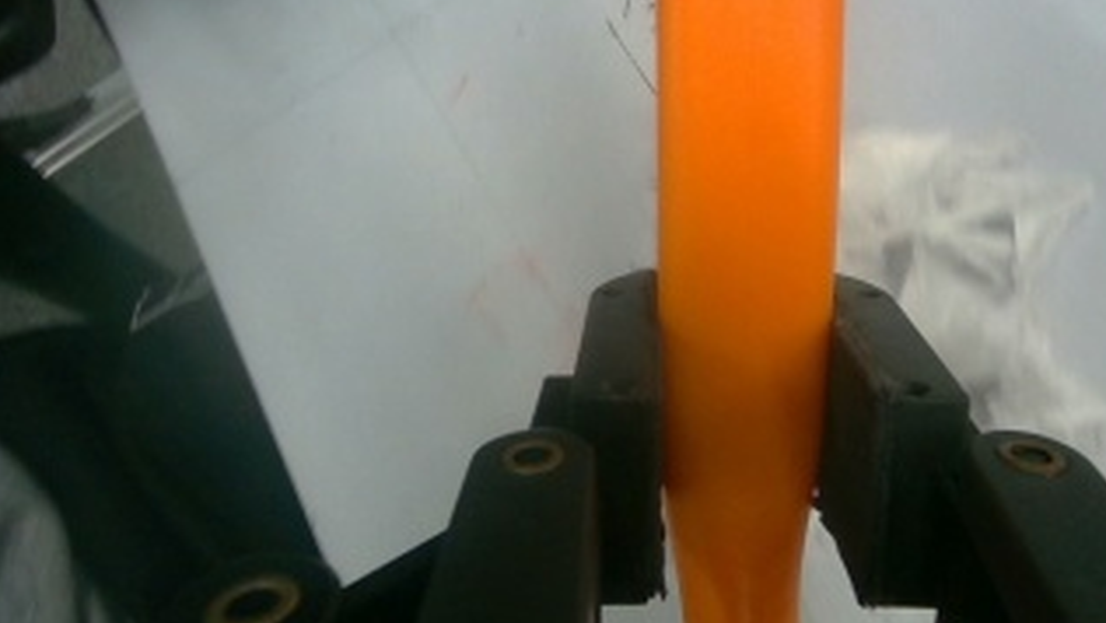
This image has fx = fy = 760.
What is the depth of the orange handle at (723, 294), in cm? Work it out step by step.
Actual size ≈ 2.0 cm
Edge pixels: (659, 294), (831, 294)
Size in pixels = 831 - 659 = 172 px
Distance = focal length · actual size / size in pixels = 760 · 2.0 / 172 = 8.8 cm
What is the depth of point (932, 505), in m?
0.08
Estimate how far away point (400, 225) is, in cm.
27.4
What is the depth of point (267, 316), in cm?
27.5
